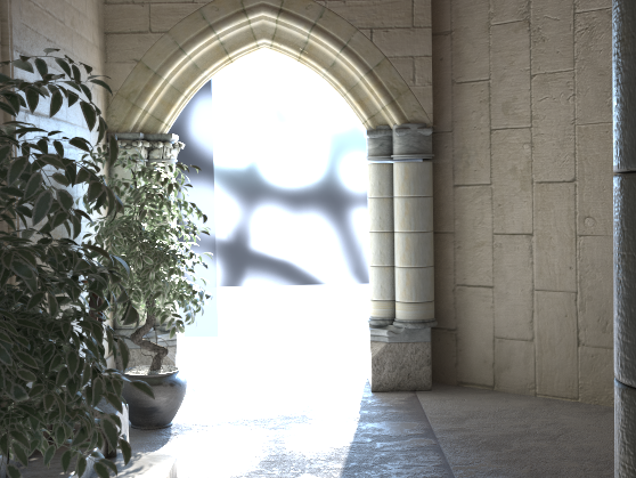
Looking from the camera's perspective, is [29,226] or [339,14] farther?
[339,14]

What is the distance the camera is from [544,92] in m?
6.26

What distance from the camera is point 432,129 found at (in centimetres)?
659

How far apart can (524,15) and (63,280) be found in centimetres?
462

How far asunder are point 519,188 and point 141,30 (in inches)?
104

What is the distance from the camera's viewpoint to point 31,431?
7.88 feet

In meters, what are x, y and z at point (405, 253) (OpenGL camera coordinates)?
(0.58, -0.10, -6.64)

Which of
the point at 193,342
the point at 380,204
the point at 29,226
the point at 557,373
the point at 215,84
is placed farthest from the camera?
the point at 193,342

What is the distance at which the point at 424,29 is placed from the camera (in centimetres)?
660

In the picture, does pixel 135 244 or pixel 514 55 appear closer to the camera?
pixel 135 244

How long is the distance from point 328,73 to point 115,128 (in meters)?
1.45

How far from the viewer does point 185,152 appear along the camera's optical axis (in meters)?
8.50

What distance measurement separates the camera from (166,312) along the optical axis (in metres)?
5.48

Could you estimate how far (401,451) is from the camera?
507 cm

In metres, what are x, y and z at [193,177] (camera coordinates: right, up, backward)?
(-1.04, 0.51, -8.51)

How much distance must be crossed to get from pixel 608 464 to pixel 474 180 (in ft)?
8.05

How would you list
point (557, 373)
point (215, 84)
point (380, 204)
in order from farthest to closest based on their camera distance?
point (215, 84) → point (380, 204) → point (557, 373)

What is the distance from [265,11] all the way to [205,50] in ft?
1.56

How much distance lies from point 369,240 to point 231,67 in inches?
94.4

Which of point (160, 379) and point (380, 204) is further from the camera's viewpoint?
point (380, 204)

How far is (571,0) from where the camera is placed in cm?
610

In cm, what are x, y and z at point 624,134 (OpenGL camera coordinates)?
(33, 11, -108)

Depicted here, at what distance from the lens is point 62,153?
7.43 ft
